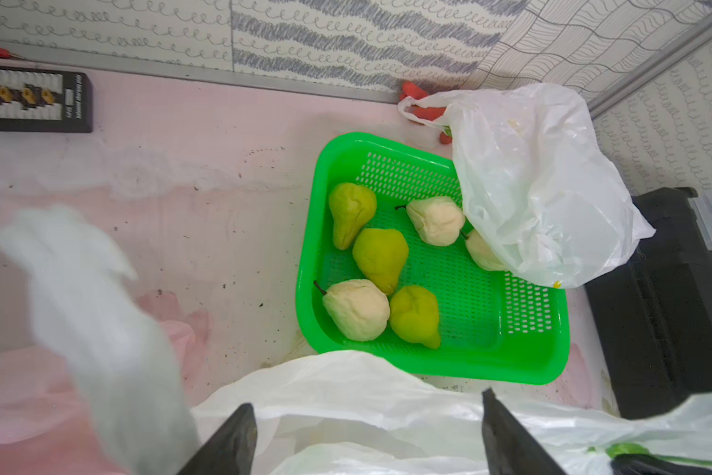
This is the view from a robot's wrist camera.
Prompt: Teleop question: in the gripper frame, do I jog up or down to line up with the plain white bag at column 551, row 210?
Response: down

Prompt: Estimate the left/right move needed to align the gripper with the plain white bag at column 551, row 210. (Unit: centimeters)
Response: right: 24.7cm

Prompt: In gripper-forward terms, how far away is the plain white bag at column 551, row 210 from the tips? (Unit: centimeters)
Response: 33.5cm

